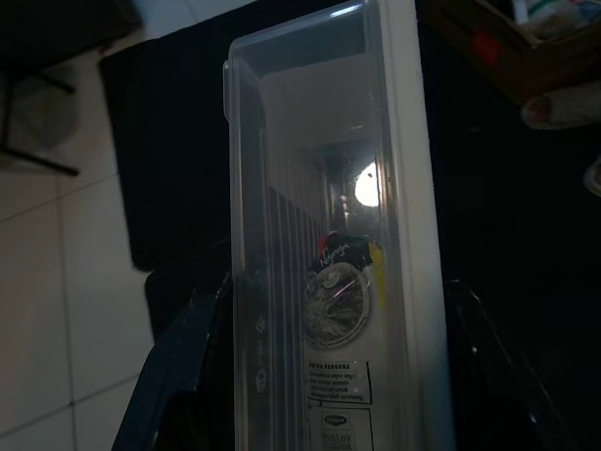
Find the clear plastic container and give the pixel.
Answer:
(325, 234)

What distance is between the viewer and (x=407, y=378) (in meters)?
0.073

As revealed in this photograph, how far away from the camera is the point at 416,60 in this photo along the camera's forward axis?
3.37 inches

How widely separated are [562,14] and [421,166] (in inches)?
37.46

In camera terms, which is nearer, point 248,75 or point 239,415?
point 239,415

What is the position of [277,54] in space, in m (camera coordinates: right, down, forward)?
(-0.008, -0.056, 0.128)

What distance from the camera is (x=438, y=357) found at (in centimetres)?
7.2

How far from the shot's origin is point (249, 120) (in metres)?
0.123

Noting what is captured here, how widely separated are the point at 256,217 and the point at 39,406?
0.919 meters

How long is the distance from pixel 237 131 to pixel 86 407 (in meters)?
0.860

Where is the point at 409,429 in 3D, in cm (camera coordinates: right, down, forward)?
(2.0, 3.8, 7.3)

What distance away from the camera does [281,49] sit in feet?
0.416

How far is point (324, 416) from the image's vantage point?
0.100 meters

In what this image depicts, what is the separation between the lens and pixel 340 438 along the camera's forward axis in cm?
9.6

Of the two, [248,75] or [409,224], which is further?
[248,75]

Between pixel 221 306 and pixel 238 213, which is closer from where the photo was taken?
pixel 221 306

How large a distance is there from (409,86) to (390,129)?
0.011 metres

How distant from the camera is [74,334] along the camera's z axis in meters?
0.818
